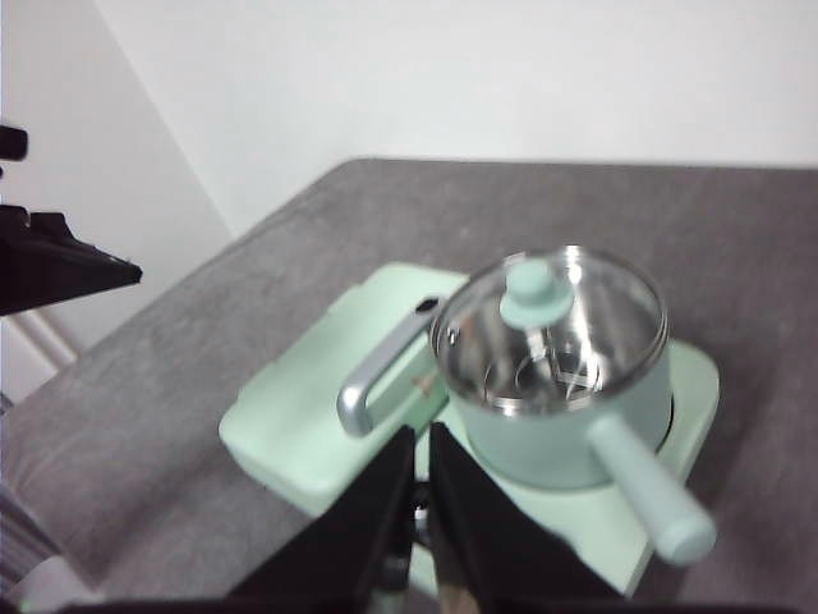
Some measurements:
sideways offset of the pot at pixel (550, 344) from fingertips (mm; use signs: + is right): 93
the pot at pixel (550, 344) approach depth from fingertips (mm): 270
